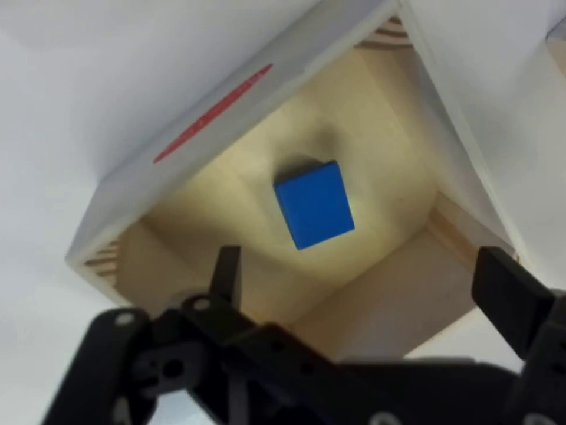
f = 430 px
measured depth of pixel <562, 98>: 0.224 m
measured depth of pixel <147, 42>: 0.172 m
measured depth of pixel <91, 126>: 0.181 m
measured depth of pixel <134, 88>: 0.178 m
